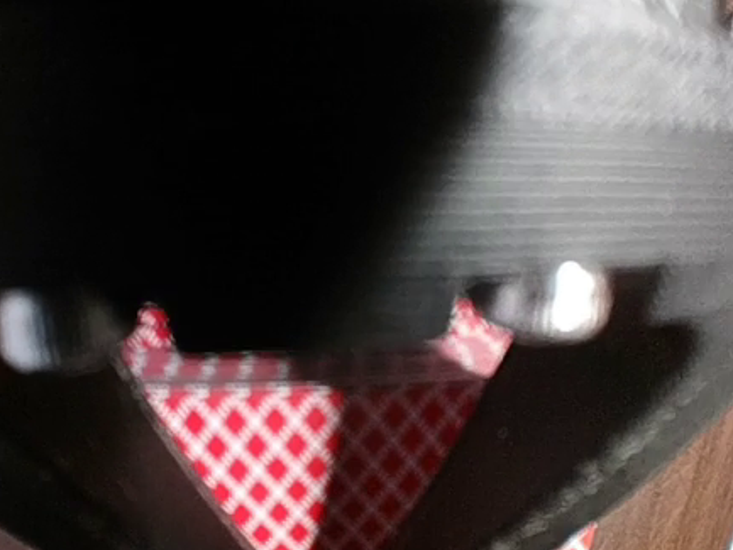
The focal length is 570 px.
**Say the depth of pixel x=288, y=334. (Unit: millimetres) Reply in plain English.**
Roughly 28 millimeters.

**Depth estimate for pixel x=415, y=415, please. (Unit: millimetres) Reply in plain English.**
Estimated at 53 millimeters.

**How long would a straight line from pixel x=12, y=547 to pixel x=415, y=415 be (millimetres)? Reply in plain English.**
About 225 millimeters, straight-line.

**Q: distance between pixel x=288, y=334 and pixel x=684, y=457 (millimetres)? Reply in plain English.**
About 258 millimeters, straight-line.

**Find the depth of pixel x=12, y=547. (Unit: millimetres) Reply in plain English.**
Its depth is about 186 millimeters.

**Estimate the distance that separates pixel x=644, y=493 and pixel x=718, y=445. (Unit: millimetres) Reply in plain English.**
45 millimeters or so.

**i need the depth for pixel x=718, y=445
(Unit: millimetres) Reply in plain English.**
I'd say 226 millimeters.

